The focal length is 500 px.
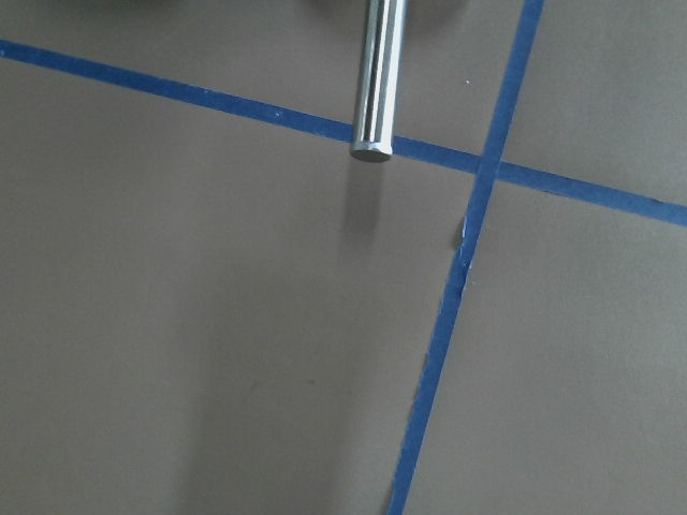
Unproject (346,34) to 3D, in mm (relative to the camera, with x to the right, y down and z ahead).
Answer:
(1, -121, 270)

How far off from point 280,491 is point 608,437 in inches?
7.07

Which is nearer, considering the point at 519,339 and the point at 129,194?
the point at 519,339

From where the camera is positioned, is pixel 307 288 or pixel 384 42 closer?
pixel 384 42

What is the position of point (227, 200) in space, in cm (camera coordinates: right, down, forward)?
(-6.6, -3.1, 27.9)

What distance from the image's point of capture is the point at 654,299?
0.26m

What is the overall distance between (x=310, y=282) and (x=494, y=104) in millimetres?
137

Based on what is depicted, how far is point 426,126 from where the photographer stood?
10.52 inches

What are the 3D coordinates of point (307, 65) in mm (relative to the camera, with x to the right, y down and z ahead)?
(-20, -105, 273)

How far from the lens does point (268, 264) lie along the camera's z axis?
27.7 cm

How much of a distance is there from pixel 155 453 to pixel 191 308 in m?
0.09

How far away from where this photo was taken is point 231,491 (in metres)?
0.28

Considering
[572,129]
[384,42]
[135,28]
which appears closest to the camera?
[384,42]

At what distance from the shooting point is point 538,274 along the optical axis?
10.36 inches

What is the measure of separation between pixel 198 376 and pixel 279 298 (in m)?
0.07

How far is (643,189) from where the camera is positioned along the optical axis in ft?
0.84

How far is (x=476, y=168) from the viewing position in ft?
0.87

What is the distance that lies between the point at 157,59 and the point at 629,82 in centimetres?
25.7

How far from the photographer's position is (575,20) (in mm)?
259

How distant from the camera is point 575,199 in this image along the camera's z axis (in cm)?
26.1

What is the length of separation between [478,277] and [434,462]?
0.341 ft

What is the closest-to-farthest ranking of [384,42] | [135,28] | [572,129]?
[384,42] → [572,129] → [135,28]

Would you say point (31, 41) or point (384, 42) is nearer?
point (384, 42)
